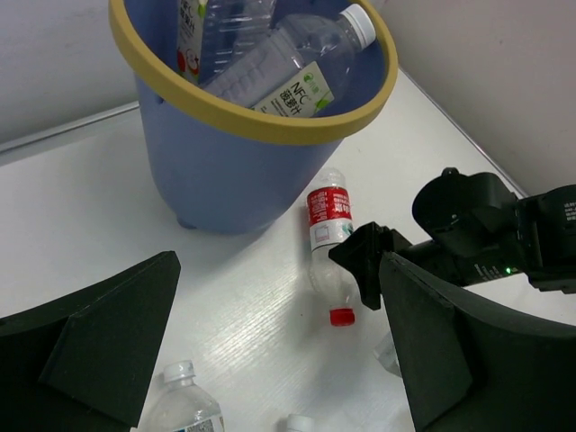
Question: Which sideways move, left or right, gets the gripper away from the wide white cap at (183, 369)?
Answer: right

Question: if the gripper stays where it is, does the bottle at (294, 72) have to go left to line up with it? (yes/no)
Answer: yes

Question: In the picture, does the bin at (230, 166) sit to the left or to the right of the jaws of the gripper?
Answer: left

Question: To get the wide white cap at (183, 369) onto the bottle, is the required image direction down or up?
Answer: up

